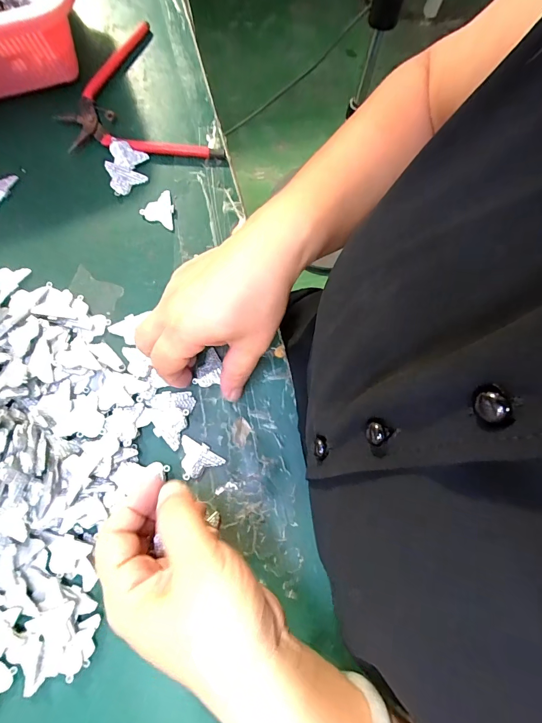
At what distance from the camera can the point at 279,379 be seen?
0.920 feet

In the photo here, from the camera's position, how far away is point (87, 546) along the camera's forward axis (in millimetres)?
243

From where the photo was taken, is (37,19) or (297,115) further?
(297,115)

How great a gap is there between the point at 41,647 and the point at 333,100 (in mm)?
1479

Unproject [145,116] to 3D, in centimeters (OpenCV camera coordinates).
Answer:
(-11.5, -22.3, 32.8)

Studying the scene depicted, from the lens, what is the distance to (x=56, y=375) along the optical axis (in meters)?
0.261

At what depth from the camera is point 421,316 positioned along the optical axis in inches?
5.85

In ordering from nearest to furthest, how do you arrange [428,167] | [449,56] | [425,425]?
1. [425,425]
2. [428,167]
3. [449,56]

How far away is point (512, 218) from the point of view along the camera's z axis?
0.424ft

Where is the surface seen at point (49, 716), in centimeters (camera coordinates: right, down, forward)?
(-14.3, 23.0, 23.3)

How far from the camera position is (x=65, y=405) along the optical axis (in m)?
0.257

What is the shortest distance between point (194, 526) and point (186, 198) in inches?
10.28

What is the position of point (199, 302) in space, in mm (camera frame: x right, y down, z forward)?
(-42, -35, 212)

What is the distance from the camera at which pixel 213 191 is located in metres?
0.315

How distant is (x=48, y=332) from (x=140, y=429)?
100 mm

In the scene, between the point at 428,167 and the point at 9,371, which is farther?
the point at 9,371

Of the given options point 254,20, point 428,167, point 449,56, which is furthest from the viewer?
point 254,20

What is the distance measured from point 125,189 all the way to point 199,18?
109.8 centimetres

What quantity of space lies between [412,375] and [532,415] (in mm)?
46

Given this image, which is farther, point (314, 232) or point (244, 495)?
point (244, 495)

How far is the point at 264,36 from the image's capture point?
46.05 inches

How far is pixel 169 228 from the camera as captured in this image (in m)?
0.305

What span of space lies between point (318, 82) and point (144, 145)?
3.496 ft
